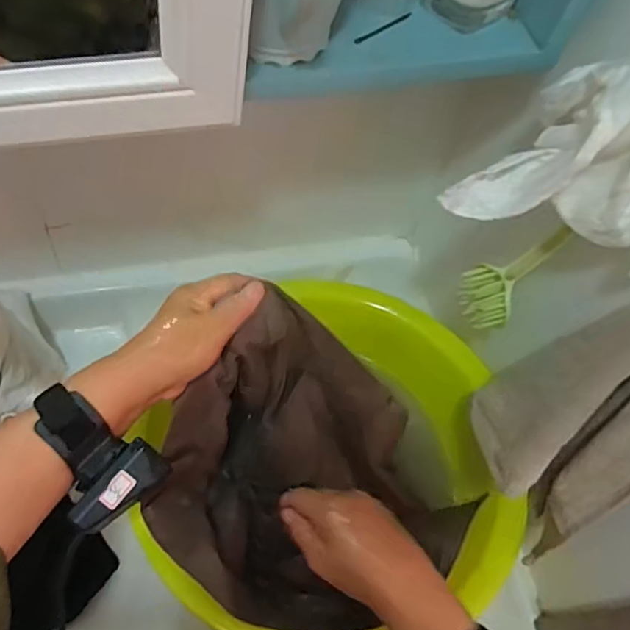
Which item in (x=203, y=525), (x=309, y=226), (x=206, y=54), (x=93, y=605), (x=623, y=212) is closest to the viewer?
(x=206, y=54)

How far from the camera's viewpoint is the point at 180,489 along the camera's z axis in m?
0.460

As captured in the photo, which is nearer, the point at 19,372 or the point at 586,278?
the point at 586,278

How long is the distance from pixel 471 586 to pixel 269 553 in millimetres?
170

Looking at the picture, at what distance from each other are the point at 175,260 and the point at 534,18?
44.4cm

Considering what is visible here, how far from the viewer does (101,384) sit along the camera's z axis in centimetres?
35.3

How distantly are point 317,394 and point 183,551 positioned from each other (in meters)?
0.170

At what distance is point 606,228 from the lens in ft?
1.325

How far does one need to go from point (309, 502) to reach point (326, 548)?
0.037 meters

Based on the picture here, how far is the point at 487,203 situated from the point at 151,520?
342mm

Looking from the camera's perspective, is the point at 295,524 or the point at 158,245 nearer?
the point at 295,524

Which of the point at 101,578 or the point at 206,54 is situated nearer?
the point at 206,54

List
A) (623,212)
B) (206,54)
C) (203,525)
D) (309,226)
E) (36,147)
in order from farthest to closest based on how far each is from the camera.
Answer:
(309,226)
(36,147)
(203,525)
(623,212)
(206,54)

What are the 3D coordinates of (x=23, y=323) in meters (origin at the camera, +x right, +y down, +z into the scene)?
(-0.310, 0.008, 0.574)

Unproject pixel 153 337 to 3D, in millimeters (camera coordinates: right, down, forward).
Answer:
(-109, 16, 376)

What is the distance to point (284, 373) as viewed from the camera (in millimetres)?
478

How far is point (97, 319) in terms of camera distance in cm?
69.3

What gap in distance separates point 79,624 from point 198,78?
1.882 feet

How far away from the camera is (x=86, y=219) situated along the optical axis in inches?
25.19

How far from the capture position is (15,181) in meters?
0.556

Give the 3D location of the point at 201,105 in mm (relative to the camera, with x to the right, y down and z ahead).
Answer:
(-71, -124, 354)

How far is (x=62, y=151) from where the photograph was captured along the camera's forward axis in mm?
586

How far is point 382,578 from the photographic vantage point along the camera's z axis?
37.8cm
